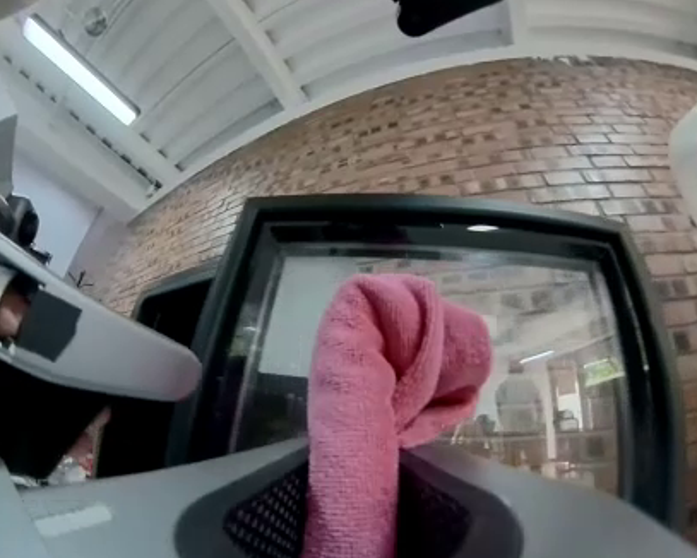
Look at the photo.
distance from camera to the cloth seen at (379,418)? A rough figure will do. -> About 3 in.
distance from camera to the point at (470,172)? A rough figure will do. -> About 28 in.
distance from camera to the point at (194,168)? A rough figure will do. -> About 78 in.
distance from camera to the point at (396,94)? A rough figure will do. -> About 45 in.
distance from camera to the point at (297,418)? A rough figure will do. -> About 6 in.
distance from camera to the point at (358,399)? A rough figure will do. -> About 3 in.
